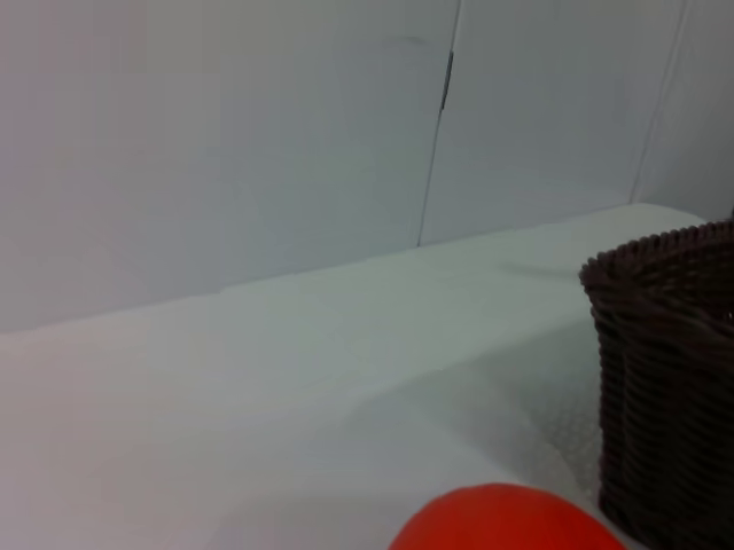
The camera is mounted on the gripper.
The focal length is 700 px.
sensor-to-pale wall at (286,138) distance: 434 mm
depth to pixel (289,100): 425 mm
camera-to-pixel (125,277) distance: 397 mm
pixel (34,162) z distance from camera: 339 mm
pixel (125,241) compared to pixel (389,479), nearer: pixel (389,479)
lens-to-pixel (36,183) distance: 344 mm
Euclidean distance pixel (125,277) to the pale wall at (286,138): 128 mm
